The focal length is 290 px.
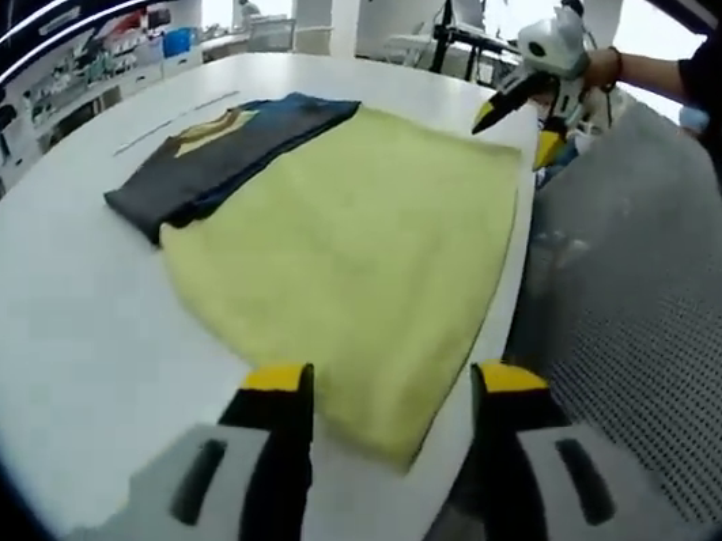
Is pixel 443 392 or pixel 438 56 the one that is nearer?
pixel 443 392

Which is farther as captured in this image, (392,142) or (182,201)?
(392,142)

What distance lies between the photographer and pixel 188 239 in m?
0.200

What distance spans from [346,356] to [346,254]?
0.247ft

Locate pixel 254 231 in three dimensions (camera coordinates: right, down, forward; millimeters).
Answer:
(-83, -29, 212)

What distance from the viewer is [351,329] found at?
0.536 feet

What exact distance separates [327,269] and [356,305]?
0.034 m

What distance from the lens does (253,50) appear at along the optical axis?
202.0cm

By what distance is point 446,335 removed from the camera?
0.533 feet

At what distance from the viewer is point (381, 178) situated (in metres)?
0.263

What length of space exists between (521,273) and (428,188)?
4.64 inches

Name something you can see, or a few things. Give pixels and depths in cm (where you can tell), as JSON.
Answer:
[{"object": "dark folded shirt", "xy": [220, 151], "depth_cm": 28.5}, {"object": "white table", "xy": [64, 322]}, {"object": "yellow garment", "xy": [351, 239], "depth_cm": 21.0}]

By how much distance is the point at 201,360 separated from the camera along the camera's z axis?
0.145 m

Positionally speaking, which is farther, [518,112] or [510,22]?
[510,22]

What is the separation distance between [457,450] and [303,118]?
39.2cm

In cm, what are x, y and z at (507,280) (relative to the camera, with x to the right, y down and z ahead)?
(10.7, 0.9, 19.0)

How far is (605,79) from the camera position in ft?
0.638

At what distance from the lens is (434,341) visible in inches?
6.27
